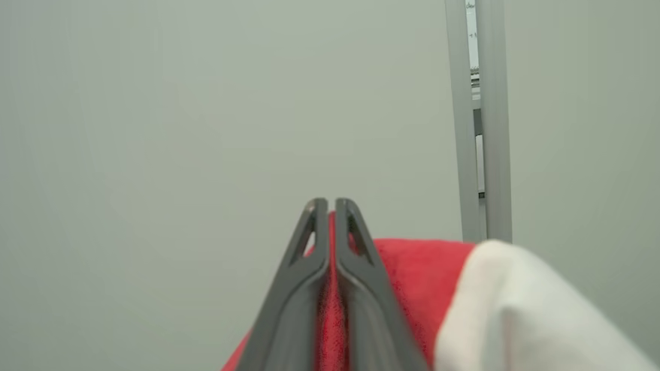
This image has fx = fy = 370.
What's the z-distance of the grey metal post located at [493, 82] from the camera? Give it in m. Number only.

0.555

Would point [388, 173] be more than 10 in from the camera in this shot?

Yes.

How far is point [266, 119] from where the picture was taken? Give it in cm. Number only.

55.3

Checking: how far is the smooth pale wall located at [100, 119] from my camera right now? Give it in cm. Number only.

54.6

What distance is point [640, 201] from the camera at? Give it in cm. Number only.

57.5

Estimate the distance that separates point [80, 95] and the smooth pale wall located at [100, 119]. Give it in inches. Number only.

1.8

